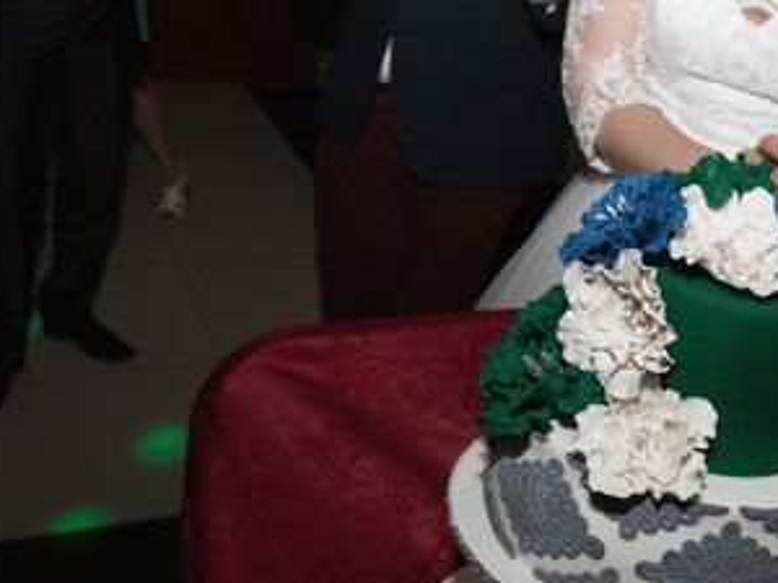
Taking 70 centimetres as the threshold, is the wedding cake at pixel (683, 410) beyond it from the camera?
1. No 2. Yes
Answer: 2
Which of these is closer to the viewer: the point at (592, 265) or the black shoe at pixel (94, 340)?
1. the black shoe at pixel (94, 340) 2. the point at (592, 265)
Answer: 2
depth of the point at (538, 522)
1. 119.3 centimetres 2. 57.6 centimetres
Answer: 1
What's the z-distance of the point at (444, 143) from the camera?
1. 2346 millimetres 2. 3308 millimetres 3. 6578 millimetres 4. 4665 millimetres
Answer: 1
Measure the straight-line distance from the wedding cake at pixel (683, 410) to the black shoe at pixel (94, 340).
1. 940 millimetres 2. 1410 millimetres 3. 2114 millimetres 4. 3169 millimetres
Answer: 3
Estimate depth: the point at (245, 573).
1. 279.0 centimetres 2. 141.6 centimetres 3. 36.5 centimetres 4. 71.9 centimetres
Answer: 2
